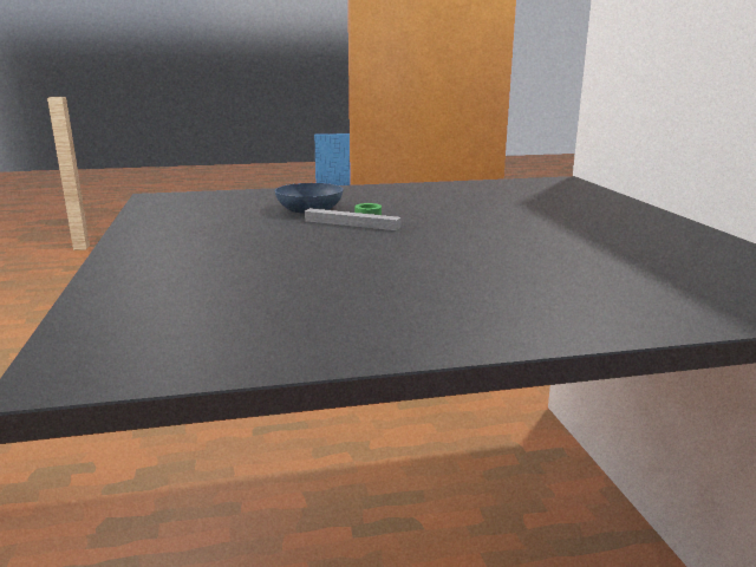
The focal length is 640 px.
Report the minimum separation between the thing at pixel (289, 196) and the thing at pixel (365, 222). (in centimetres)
1.8 cm
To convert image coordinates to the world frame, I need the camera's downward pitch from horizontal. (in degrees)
20°
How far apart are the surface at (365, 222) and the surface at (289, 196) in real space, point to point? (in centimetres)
15.9 cm
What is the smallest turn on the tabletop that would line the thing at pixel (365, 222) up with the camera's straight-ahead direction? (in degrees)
69°
